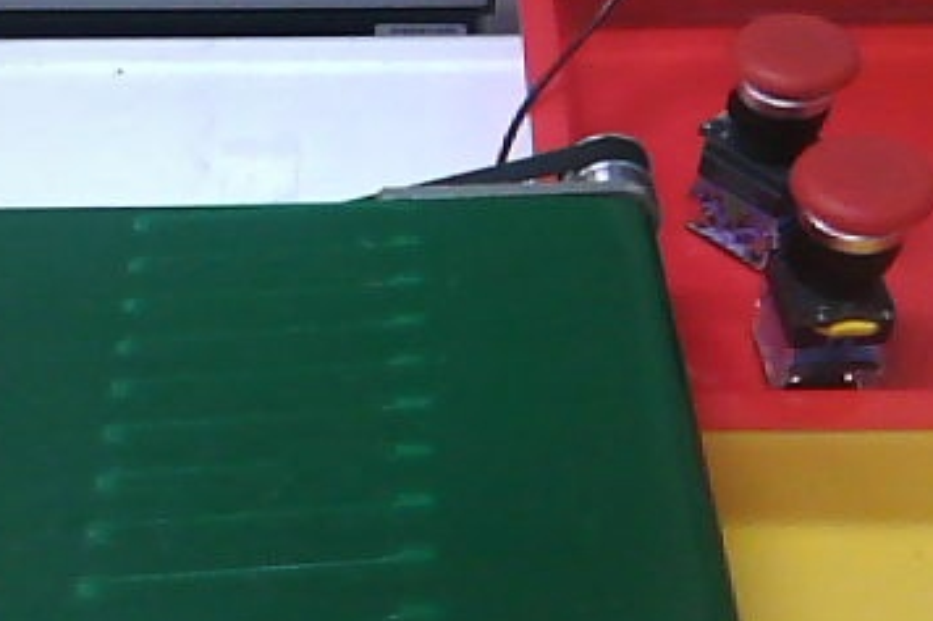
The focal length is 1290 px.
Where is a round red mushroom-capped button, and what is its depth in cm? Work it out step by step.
Pixel: (792, 56)
Endpoints: (737, 57), (858, 57)
Apparent span = 858 - 737 = 121 px
True span ≈ 3.5 cm
Distance = focal length · true span / apparent span = 1290 · 3.5 / 121 = 37.3 cm
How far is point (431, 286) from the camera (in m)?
0.346
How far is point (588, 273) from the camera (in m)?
0.347
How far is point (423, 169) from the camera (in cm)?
48.6
